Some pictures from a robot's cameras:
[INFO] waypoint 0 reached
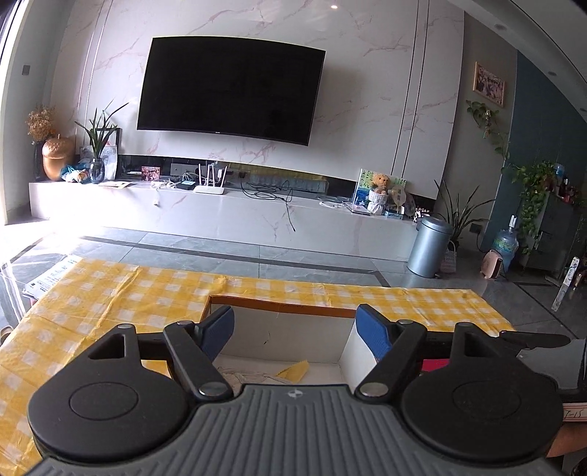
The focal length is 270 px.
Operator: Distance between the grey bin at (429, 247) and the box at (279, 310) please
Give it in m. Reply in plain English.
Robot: My estimate is 1.63 metres.
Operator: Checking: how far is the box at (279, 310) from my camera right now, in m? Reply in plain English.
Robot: I'd estimate 0.36 metres.
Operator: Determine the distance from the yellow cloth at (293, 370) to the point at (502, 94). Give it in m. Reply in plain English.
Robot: approx 2.85 metres
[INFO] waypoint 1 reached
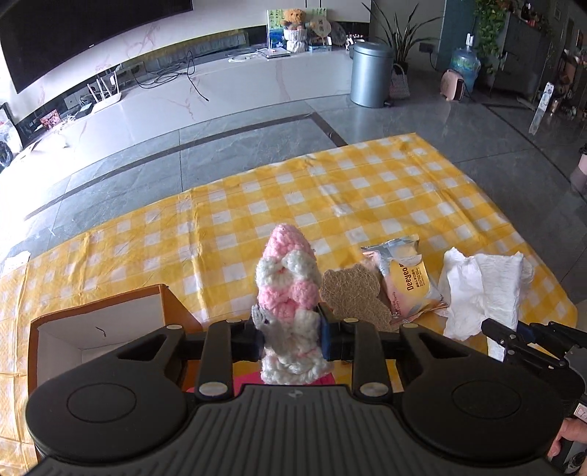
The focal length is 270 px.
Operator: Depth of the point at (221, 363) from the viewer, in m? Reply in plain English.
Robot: The depth is 0.07 metres.
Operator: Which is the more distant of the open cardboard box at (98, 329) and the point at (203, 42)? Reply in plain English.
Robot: The point at (203, 42), it's more distant.
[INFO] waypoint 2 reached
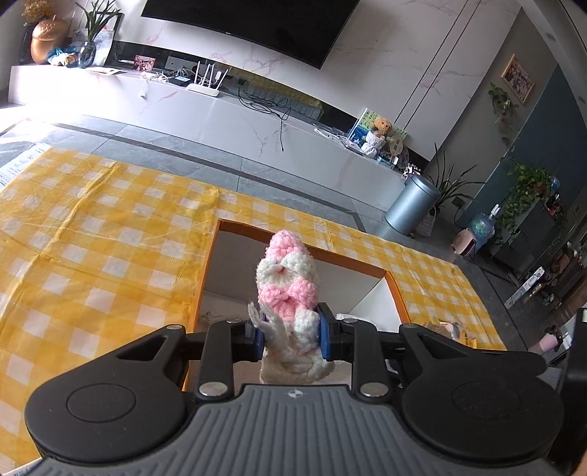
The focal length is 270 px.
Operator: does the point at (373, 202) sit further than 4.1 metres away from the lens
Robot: no
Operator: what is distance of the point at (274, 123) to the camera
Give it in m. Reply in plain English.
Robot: I'd say 1.47 metres.
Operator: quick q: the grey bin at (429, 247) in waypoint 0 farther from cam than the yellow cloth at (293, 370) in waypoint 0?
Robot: yes
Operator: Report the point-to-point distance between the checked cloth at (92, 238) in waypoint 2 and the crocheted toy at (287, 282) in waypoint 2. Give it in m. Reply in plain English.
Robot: The distance is about 0.30 metres.
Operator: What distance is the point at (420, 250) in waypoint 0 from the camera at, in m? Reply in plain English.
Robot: Roughly 1.75 metres from the viewpoint.
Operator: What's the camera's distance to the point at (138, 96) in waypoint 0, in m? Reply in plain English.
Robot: 1.51 metres or so.
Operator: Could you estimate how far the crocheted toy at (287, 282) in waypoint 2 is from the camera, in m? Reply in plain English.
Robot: It's about 0.14 metres away.
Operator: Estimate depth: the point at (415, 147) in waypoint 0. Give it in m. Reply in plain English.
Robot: Somewhere near 1.87 metres.
